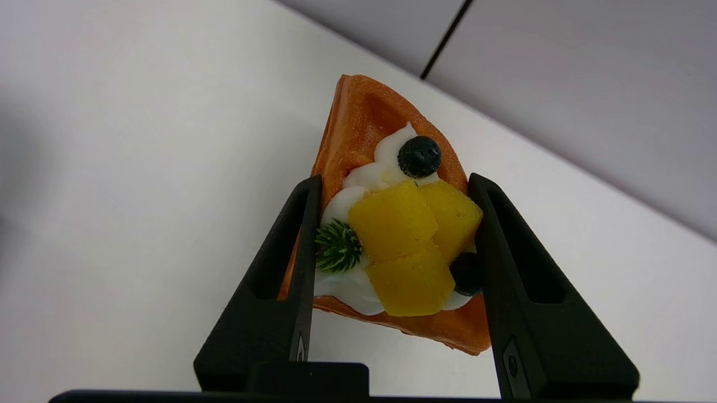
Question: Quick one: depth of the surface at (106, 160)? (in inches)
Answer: 9.9in

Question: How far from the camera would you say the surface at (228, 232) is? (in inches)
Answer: 10.0in

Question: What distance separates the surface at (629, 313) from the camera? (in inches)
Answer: 11.1in

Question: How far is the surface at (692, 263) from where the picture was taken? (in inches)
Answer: 11.6in

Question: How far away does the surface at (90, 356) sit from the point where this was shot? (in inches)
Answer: 9.1in

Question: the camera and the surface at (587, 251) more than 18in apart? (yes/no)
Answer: No

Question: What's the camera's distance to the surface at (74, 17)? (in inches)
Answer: 10.4in

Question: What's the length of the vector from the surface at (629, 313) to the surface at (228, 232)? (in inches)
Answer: 12.3in

